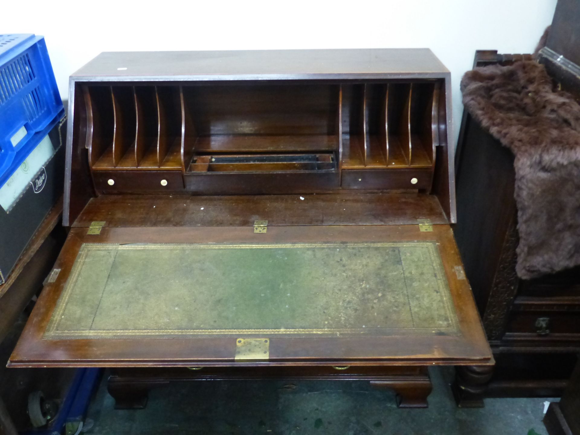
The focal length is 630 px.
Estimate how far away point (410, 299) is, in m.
1.262
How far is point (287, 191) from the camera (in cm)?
149.7
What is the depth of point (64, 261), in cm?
133.9
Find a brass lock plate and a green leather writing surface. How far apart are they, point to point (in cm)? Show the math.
Brass lock plate: at (252, 349), depth ≈ 118.6 cm
Green leather writing surface: at (253, 291), depth ≈ 128.3 cm
Offset across the image ≈ 9.8 cm
Depth offset = 128.3 − 118.6 = 9.7 cm
Straight-line distance = √(offset across the image² + depth offset²) = √(9.8² + 9.7²) = 13.8 cm
